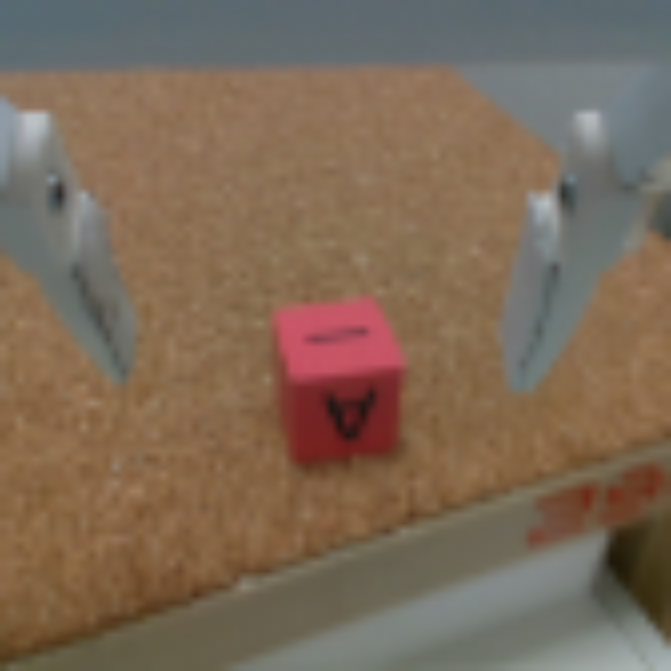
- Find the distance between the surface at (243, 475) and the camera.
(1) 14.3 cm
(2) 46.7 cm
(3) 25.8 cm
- 3
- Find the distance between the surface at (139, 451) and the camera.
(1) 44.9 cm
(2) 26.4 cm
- 2
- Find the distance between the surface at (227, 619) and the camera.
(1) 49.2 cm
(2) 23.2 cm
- 2
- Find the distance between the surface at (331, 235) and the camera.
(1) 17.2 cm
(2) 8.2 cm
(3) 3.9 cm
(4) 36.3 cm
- 4
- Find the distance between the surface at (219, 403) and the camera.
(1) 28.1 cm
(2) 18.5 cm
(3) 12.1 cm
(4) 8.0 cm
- 1
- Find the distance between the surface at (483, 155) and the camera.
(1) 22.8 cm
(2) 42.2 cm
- 2
